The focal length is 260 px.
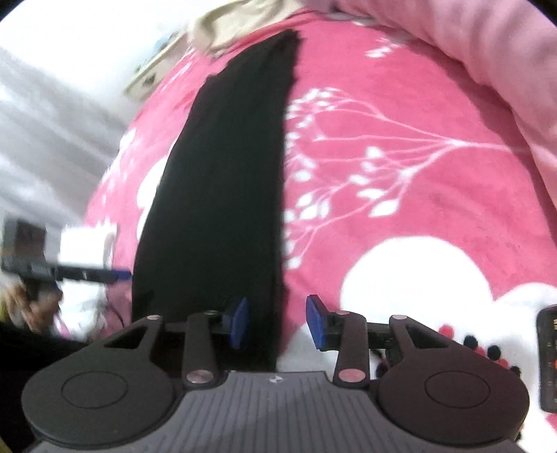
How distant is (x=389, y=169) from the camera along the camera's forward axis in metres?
0.19

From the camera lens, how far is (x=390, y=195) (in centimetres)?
18.0

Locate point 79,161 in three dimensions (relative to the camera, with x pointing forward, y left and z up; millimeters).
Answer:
(1188, 1208, 481)

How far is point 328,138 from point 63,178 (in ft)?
5.29

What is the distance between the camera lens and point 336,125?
0.757 feet

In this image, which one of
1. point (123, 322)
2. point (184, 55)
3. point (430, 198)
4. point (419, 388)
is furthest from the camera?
point (184, 55)

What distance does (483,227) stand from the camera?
0.440 feet

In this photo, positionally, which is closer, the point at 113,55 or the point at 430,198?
the point at 430,198

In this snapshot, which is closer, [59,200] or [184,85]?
[184,85]

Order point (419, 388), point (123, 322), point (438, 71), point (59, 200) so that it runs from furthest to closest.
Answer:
1. point (59, 200)
2. point (123, 322)
3. point (438, 71)
4. point (419, 388)

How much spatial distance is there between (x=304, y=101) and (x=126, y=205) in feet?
1.26

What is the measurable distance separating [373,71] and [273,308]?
26.8cm

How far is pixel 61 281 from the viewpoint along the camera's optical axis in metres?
0.22

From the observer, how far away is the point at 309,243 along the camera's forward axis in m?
0.21

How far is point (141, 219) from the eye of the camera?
0.39 m

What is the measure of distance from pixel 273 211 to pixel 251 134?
0.357 ft

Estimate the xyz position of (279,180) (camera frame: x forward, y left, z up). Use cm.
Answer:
(23.8, -0.1, 5.6)

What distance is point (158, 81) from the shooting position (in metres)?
1.21

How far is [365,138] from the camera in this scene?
207mm

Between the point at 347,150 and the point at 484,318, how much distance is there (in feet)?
0.56

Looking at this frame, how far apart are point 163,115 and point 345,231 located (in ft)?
1.98

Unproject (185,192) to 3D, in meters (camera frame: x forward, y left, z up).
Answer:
(0.315, 0.118, 0.061)

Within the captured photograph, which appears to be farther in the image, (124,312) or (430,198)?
(124,312)
